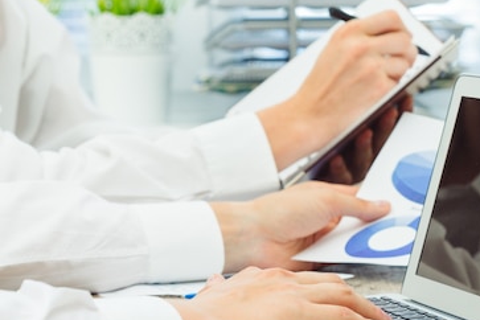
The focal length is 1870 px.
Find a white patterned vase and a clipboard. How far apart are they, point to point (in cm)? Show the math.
White patterned vase: pixel (130, 66), depth ≈ 252.6 cm
Clipboard: pixel (307, 61), depth ≈ 210.2 cm
Gap in the image plane ≈ 26.6 cm
Depth gap = 252.6 − 210.2 = 42.4 cm
Straight-line distance = √(gap in the image plane² + depth gap²) = √(26.6² + 42.4²) = 50.1 cm
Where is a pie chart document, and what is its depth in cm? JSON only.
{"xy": [392, 187], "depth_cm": 190.2}
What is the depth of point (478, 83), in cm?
162.9
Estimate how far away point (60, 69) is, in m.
2.168
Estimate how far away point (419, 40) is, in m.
2.078
